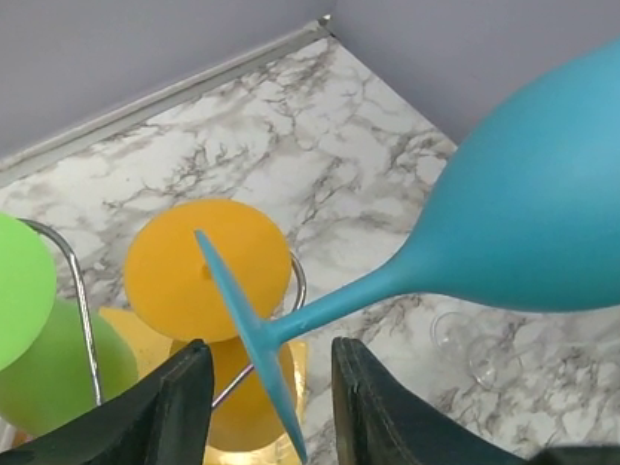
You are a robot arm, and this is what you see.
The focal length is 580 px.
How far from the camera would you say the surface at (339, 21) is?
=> 96.7 centimeters
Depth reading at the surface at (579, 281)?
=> 16.4 centimeters
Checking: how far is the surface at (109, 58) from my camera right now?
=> 68.8 centimeters
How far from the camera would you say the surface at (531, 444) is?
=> 61.9 centimeters
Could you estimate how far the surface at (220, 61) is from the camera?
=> 83.8 centimeters
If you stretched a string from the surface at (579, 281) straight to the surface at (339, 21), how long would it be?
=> 87.7 centimeters
